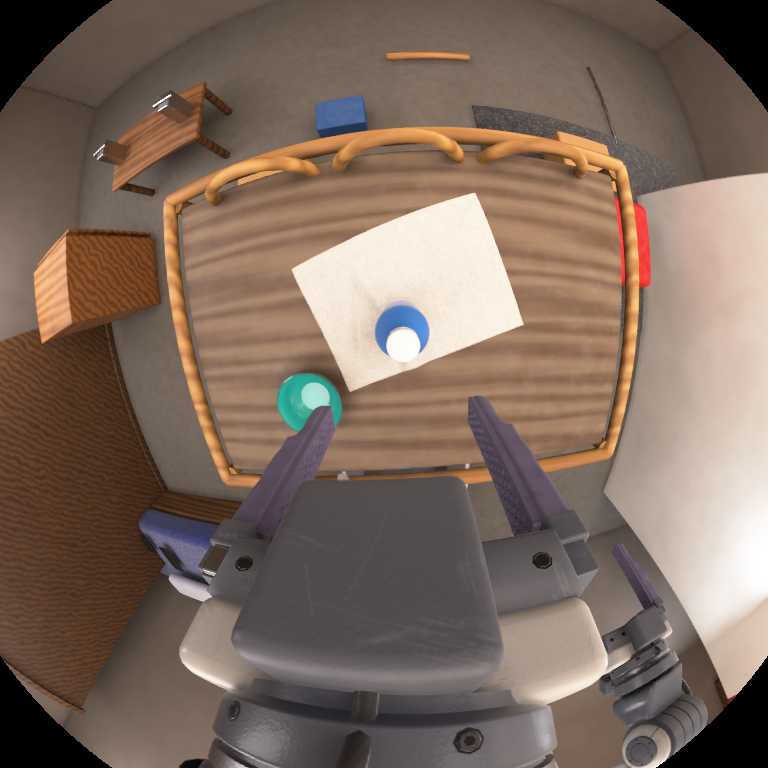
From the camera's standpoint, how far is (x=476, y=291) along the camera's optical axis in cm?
46.5

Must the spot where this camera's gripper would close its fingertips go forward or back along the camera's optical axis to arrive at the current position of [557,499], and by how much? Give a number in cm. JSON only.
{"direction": "back", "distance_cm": 9.4}

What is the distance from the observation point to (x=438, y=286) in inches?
18.35

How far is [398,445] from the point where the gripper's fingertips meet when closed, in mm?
423

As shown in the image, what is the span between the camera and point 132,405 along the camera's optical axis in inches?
55.93

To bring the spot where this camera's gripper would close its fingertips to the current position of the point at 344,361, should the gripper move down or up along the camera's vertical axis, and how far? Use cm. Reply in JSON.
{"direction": "up", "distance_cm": 6.0}

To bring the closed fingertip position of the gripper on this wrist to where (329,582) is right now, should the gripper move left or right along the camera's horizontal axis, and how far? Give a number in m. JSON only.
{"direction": "left", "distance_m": 0.016}

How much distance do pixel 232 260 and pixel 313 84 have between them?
1.241 metres

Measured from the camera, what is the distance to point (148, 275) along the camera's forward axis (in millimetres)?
1055

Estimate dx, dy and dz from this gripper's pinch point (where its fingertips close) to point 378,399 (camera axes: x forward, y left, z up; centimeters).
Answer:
(37.6, 2.0, -1.2)

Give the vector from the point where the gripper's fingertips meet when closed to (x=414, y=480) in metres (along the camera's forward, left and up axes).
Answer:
(-0.120, 0.004, 0.001)

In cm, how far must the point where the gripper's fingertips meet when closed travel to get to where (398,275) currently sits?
36.0

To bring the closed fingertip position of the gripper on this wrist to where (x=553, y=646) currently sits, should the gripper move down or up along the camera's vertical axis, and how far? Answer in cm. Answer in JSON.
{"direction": "down", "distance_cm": 2.6}

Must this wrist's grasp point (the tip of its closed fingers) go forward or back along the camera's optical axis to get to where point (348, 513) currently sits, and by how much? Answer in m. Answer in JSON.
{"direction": "back", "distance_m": 0.127}

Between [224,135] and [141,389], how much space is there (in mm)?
1583

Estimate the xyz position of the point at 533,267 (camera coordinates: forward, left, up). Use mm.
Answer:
(441, -275, 214)

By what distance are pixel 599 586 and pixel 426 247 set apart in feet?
7.552

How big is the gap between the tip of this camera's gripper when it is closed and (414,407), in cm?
38.2

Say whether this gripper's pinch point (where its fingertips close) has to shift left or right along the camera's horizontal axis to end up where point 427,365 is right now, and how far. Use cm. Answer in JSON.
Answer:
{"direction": "right", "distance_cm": 7.0}

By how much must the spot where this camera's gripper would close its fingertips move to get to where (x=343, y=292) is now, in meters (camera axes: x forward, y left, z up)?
(0.309, 0.081, 0.178)
